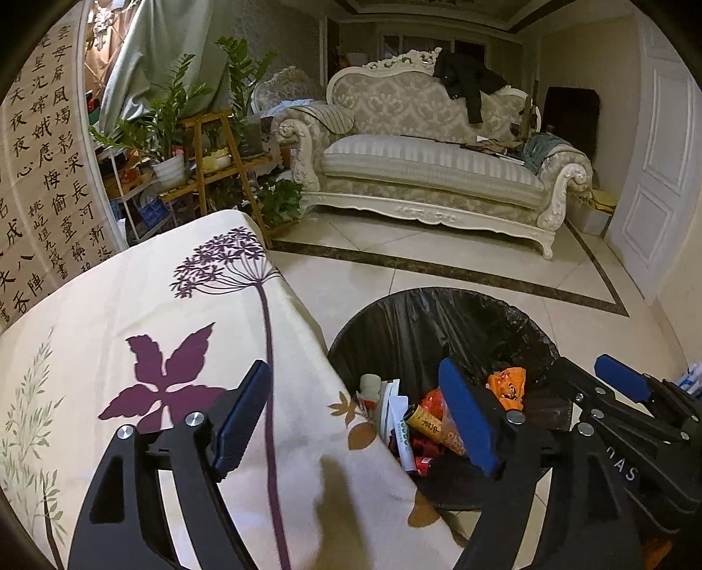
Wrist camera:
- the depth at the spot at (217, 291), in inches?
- Depth: 8.8 inches.
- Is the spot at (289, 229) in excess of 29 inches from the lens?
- Yes.
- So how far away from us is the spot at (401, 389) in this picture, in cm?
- Estimated at 31.3 centimetres.
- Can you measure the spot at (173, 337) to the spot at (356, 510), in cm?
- Somewhere around 18.6 centimetres.
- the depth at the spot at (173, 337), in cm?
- I'd say 18.5 centimetres.
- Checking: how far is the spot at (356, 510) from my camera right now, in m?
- 0.104 metres, roughly.
